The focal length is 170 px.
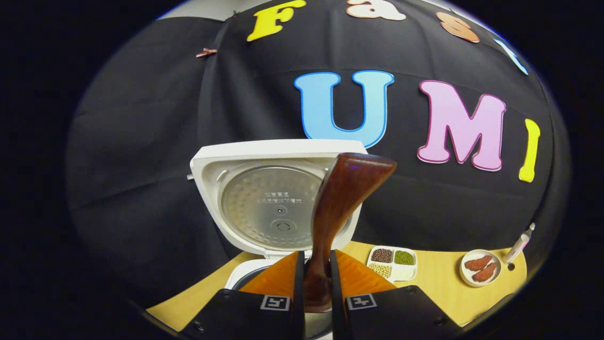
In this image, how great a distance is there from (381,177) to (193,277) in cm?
122.3

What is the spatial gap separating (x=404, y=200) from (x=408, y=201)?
17mm

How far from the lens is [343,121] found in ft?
1.75

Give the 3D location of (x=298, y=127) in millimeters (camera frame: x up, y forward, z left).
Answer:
(170, 582, 14)

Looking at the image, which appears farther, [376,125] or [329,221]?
[376,125]

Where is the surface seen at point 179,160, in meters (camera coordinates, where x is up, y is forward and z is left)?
(0.059, 0.676, 0.605)

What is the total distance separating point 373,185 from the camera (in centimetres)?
8.7

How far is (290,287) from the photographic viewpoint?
0.08m

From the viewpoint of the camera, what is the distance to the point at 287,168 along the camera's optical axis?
0.683 feet

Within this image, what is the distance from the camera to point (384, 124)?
0.48m

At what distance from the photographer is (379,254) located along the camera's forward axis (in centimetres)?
43.8

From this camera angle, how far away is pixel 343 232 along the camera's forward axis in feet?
0.83

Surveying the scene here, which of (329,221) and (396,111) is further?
(396,111)

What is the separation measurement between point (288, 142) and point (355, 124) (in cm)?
38.1

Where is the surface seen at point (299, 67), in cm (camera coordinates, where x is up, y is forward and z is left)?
(42.0, 50.9, 1.9)

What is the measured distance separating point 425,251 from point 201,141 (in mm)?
1008

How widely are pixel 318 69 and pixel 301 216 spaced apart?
1.784ft

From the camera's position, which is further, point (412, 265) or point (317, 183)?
point (412, 265)

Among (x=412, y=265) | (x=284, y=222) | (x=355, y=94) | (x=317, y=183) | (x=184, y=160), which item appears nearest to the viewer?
(x=317, y=183)

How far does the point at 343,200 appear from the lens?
0.09 m

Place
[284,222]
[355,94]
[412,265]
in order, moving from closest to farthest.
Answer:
[284,222]
[412,265]
[355,94]

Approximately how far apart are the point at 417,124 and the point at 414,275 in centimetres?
52.6

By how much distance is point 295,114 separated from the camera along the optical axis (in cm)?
56.8
